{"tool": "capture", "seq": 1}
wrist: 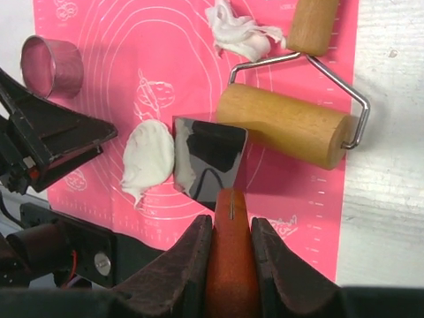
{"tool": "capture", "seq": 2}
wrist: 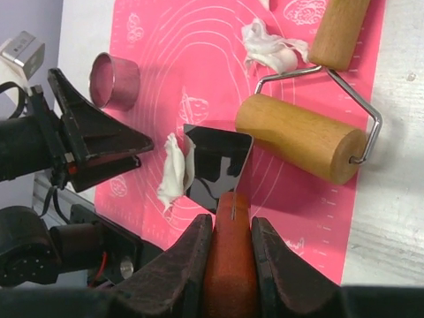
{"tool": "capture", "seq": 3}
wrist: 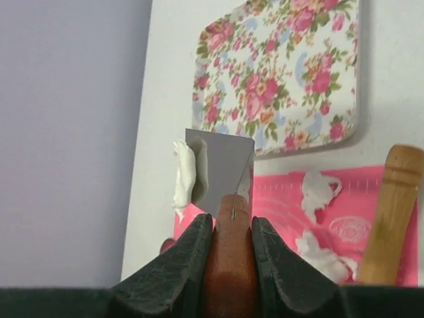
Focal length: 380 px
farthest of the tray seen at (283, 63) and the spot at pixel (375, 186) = The tray seen at (283, 63)
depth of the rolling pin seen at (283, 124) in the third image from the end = 10.1 inches
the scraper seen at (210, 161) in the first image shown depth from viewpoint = 10.9 inches
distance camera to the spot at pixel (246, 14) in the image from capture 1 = 12.1 inches
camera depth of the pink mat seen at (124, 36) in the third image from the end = 15.6 inches
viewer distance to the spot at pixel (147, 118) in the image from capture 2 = 18.5 inches
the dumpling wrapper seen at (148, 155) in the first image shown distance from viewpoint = 15.3 inches
